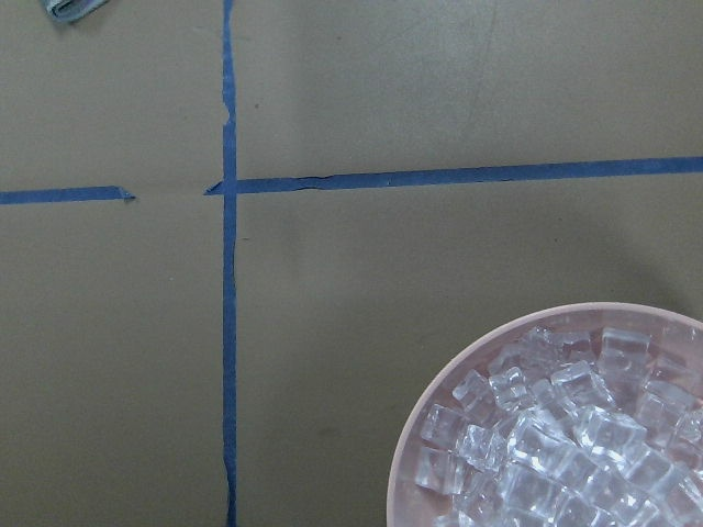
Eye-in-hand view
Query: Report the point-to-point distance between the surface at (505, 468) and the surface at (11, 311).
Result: 37.1 cm
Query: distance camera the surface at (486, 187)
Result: 33.9 cm
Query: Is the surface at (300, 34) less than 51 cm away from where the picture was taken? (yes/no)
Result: Yes
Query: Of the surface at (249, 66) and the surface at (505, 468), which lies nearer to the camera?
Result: The surface at (505, 468)
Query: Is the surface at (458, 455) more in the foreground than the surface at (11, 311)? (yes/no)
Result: Yes
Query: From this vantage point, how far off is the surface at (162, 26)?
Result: 37.9 cm
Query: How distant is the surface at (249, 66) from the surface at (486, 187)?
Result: 18.9 cm
